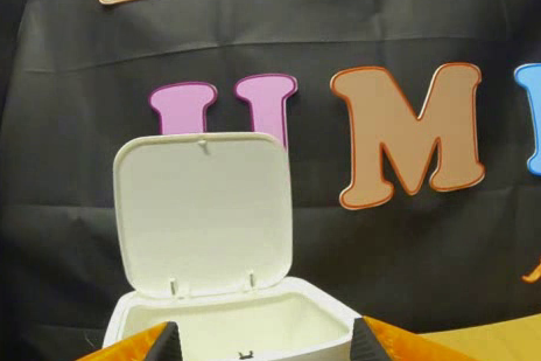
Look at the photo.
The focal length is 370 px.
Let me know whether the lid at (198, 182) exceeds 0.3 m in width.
No.

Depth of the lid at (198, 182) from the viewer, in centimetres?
38.1 cm.

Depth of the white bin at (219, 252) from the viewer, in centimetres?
39.0 cm.

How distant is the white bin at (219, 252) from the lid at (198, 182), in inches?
3.6 in.

